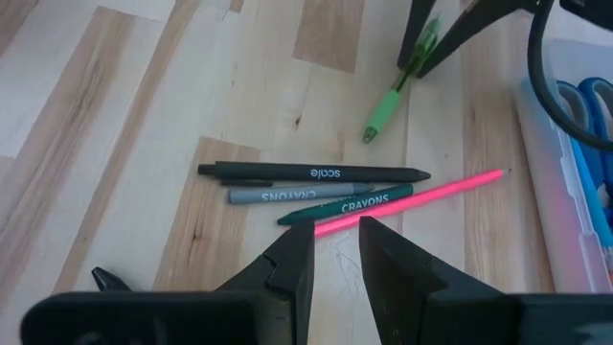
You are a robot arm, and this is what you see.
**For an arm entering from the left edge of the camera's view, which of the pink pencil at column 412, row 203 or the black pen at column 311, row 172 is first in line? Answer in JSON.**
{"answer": "the black pen"}

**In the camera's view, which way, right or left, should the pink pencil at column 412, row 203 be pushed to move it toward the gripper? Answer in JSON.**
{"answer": "left"}

